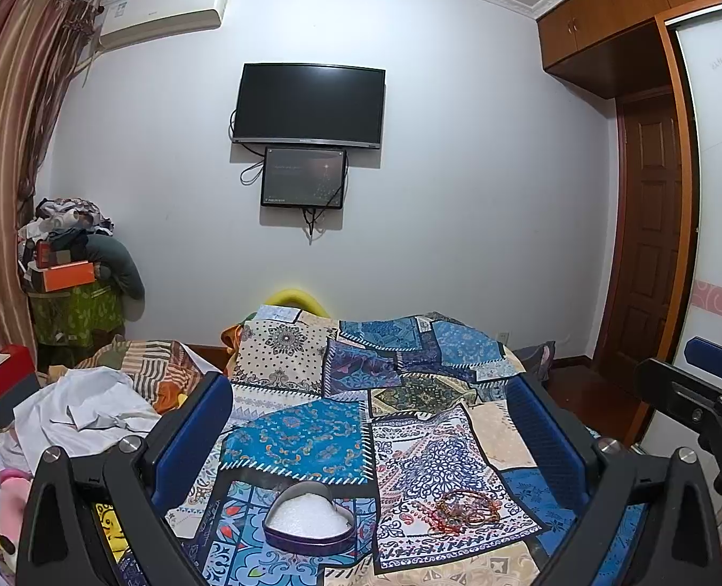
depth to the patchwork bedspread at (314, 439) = 0.5 metres
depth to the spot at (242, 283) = 1.6 metres
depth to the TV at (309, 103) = 1.4 metres
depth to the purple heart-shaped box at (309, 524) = 0.3 metres
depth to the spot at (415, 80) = 1.5 metres
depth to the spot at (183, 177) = 1.5 metres
